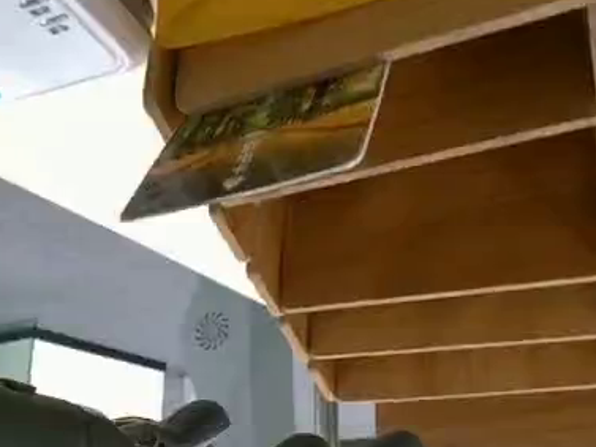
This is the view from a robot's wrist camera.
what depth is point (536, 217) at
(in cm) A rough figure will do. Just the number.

19

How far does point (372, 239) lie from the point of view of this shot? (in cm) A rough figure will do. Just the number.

21

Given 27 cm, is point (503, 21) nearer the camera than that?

Yes.

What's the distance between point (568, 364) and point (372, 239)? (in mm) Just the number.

76

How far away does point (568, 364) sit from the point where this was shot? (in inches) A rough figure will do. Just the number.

9

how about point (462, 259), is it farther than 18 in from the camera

No.

